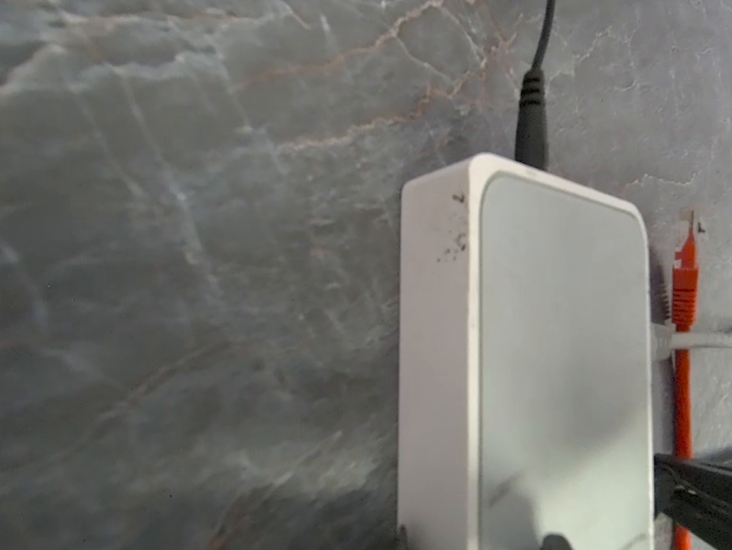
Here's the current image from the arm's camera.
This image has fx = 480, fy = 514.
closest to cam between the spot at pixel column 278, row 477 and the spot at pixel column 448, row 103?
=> the spot at pixel column 278, row 477
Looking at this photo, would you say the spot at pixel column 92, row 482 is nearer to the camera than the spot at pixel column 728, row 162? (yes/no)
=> yes
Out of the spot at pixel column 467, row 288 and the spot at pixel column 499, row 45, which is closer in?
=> the spot at pixel column 467, row 288
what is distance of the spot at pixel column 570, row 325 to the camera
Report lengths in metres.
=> approx. 0.100 m
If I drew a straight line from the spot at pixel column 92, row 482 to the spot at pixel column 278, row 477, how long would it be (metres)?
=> approx. 0.027 m
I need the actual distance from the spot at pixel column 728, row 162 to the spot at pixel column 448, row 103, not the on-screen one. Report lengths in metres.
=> approx. 0.198 m
